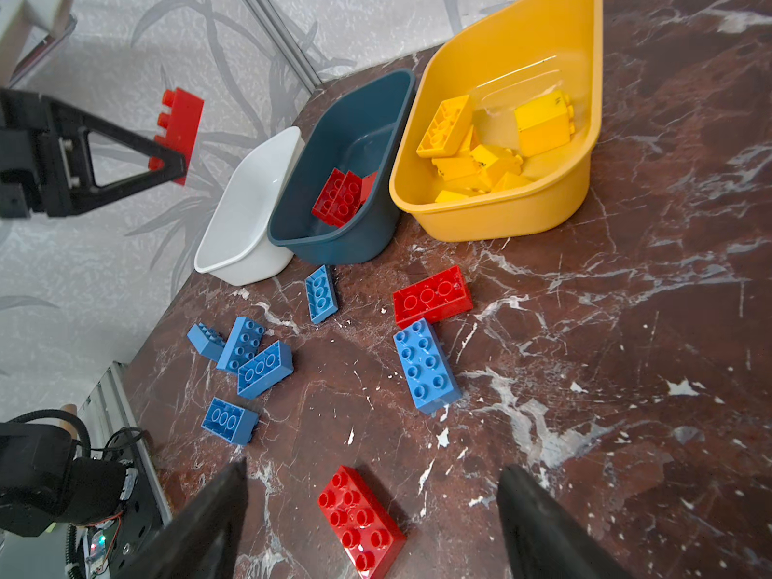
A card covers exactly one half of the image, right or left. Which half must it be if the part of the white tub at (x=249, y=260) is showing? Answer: right
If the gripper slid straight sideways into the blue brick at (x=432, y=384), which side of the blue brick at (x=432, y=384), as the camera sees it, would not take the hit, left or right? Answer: right
